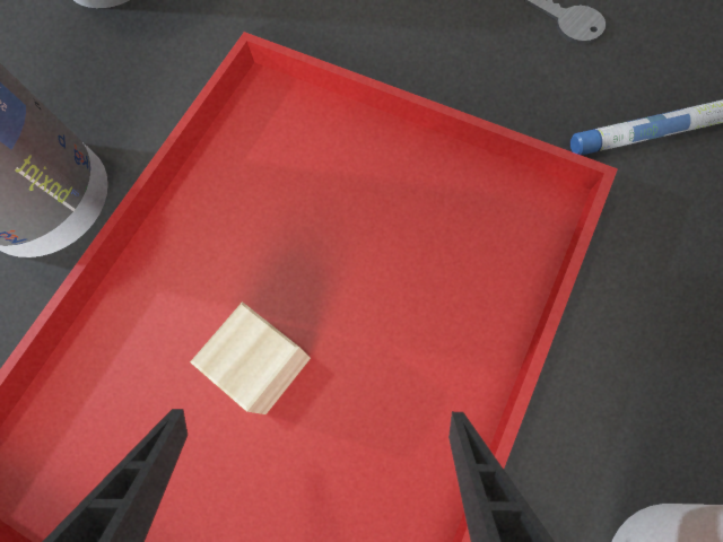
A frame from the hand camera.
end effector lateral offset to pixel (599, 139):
5.0 in right
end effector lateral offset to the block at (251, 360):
1.1 in left
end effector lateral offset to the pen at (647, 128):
5.9 in right
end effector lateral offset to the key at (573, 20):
5.1 in right
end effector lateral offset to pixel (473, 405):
2.3 in right
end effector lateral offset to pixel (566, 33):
4.9 in right
